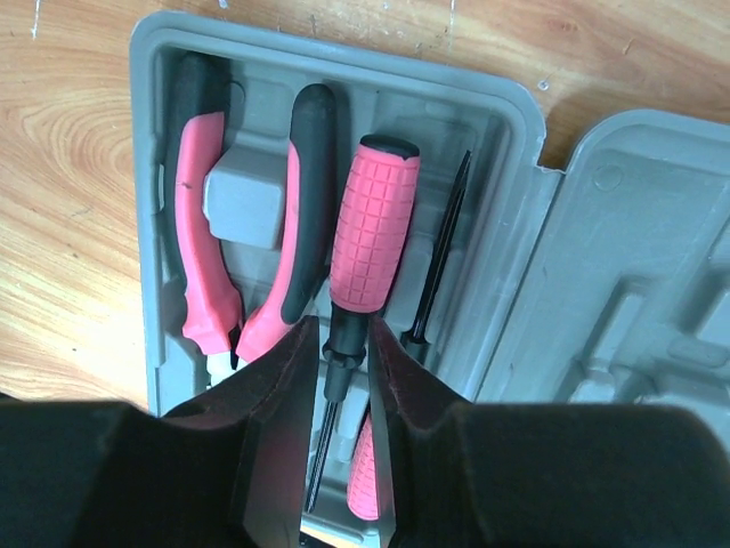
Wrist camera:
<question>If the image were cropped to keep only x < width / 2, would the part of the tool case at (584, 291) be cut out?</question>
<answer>yes</answer>
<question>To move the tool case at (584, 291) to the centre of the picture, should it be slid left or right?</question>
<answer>left</answer>
